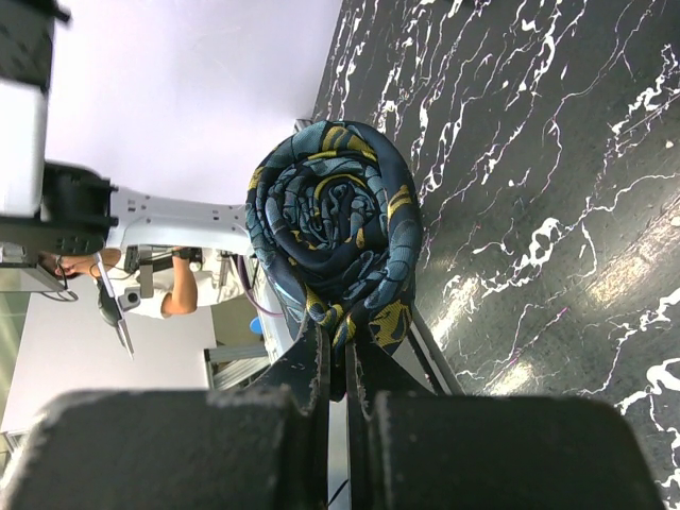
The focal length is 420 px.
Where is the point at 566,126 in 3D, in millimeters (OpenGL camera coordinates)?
(174, 104, -323)

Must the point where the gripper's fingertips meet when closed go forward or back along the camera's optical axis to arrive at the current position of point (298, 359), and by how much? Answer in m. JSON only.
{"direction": "back", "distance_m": 0.055}

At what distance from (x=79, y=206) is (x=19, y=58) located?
20.5 cm

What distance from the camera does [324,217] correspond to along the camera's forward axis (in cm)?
14.3

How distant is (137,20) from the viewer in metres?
0.643

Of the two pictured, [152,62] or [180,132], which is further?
[180,132]

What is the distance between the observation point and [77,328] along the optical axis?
2.239 meters

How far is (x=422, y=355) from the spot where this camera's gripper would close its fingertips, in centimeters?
38.0

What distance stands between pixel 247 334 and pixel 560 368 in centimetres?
241.8

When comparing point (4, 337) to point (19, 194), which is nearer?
point (19, 194)

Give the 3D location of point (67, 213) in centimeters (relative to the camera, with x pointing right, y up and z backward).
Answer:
(-30.0, 5.0, -44.6)

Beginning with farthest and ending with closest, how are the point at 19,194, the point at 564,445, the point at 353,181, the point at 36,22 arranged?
the point at 19,194 → the point at 36,22 → the point at 353,181 → the point at 564,445

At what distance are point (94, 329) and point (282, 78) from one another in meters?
2.078

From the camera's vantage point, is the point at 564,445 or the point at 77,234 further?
the point at 77,234

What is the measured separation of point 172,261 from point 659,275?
1.499 m

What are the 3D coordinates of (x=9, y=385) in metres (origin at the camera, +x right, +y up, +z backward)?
(-1.645, -0.617, -2.019)

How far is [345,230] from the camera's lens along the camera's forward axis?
0.461ft

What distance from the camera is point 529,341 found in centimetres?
36.2

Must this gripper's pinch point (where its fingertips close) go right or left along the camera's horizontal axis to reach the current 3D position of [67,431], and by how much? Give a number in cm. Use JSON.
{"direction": "left", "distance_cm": 2.0}

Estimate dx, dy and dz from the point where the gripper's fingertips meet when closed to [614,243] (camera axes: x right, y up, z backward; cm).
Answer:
(19.4, 3.1, -14.4)

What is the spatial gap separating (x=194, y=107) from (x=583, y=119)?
683 mm

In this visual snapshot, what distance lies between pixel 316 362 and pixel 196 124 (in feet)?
2.693

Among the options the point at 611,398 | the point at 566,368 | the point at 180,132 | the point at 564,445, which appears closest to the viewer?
the point at 564,445

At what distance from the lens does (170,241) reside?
0.533 m

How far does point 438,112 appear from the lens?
1.516 ft

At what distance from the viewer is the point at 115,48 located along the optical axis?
26.13 inches

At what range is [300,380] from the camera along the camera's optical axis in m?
0.082
